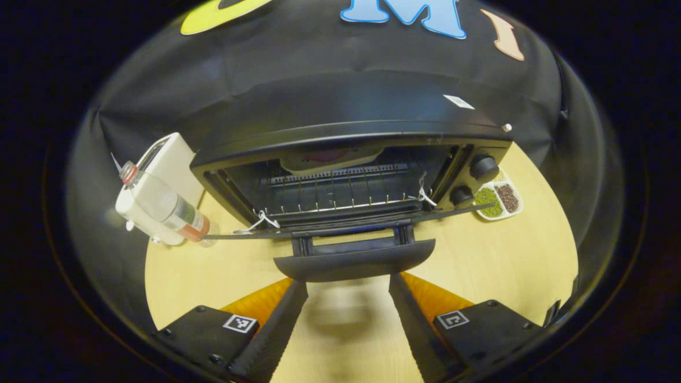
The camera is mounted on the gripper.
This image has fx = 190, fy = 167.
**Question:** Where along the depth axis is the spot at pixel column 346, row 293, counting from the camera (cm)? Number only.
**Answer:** 21.3

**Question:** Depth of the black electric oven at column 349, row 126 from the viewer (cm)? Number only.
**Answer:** 13.8

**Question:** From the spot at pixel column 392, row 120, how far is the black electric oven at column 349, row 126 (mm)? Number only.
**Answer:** 38

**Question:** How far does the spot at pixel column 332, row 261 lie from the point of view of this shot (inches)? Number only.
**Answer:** 4.1

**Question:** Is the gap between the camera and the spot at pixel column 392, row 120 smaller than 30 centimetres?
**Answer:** yes

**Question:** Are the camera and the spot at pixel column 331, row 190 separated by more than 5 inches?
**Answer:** yes

